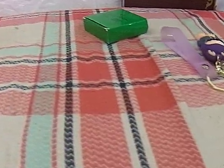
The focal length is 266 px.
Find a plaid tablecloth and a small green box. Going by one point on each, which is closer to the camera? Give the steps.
Plaid tablecloth: pixel (72, 114), depth ~ 20.8 cm
Small green box: pixel (115, 25), depth ~ 29.1 cm
Compare the depths: 20.8 < 29.1
Answer: plaid tablecloth
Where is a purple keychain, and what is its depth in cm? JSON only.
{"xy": [208, 53], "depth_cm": 25.4}
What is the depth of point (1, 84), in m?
0.24
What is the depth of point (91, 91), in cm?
23.0
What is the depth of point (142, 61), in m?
0.27
